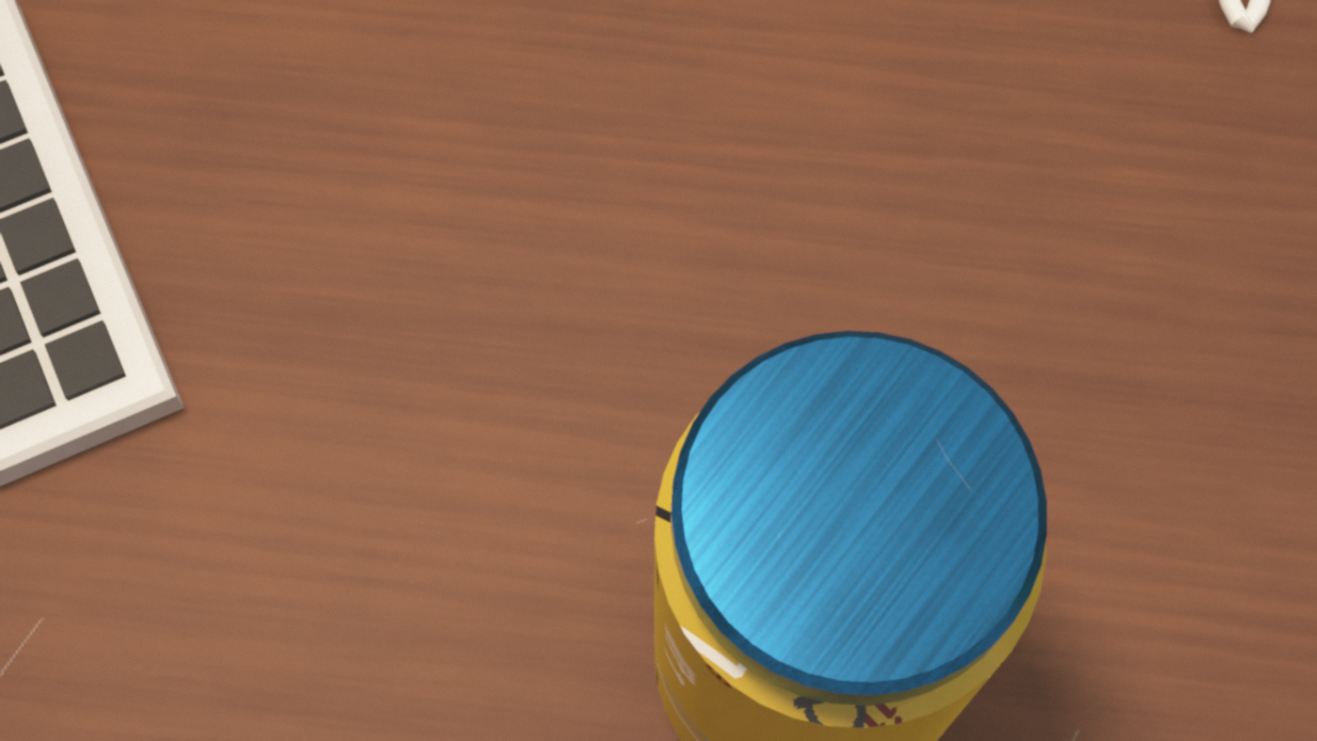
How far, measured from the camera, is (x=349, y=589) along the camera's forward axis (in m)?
0.535

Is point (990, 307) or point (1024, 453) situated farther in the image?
point (990, 307)

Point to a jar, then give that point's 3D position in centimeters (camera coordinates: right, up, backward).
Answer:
(844, 545), at (3.4, -3.2, -38.4)

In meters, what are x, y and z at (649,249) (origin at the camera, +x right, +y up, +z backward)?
(-0.002, 0.033, -0.565)

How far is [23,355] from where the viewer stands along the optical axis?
53.7 centimetres

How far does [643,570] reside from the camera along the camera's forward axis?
1.761 feet

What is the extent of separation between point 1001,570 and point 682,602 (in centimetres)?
6.1

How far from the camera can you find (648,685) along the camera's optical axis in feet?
1.730

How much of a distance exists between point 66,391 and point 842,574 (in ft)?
0.792

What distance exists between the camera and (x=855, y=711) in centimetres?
39.2

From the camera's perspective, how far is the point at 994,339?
0.557 m

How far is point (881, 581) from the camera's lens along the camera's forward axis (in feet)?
1.253

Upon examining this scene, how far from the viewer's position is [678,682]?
0.453 meters

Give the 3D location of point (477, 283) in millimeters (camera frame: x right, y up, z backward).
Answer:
(-49, 23, -562)

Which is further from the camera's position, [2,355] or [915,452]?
[2,355]

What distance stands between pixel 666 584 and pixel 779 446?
0.118 feet

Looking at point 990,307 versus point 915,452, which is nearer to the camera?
point 915,452

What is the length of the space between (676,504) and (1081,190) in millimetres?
228
